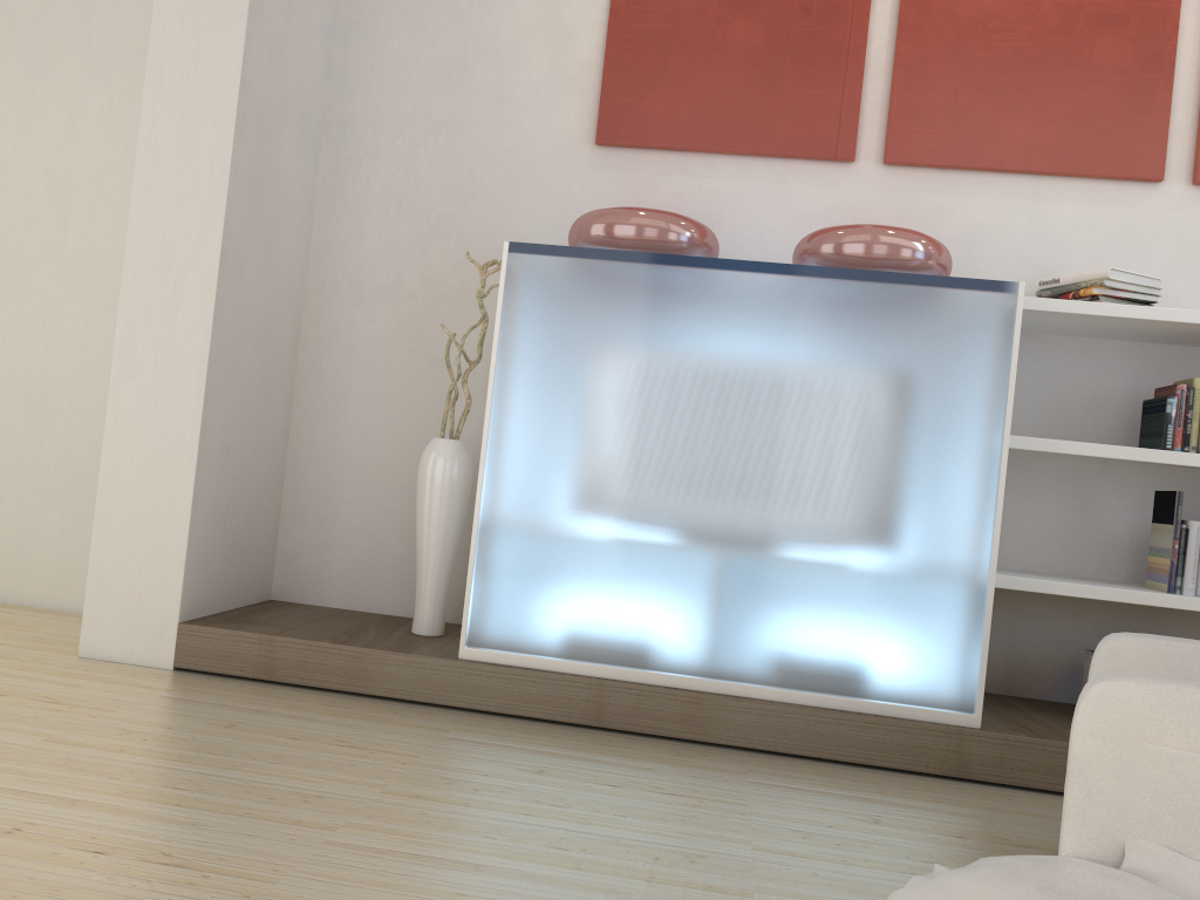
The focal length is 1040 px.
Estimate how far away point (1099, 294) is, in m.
3.613
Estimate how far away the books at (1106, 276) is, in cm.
364.6
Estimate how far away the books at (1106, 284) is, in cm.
364.5
